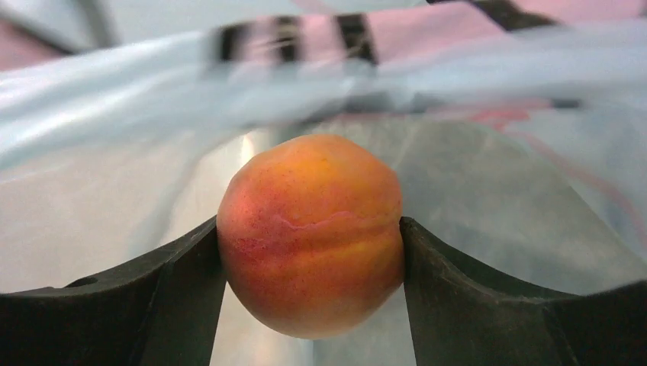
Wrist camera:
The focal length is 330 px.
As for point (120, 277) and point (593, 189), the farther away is point (593, 189).
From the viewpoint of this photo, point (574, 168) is 14.7 cm away.
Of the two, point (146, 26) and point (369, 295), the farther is point (146, 26).
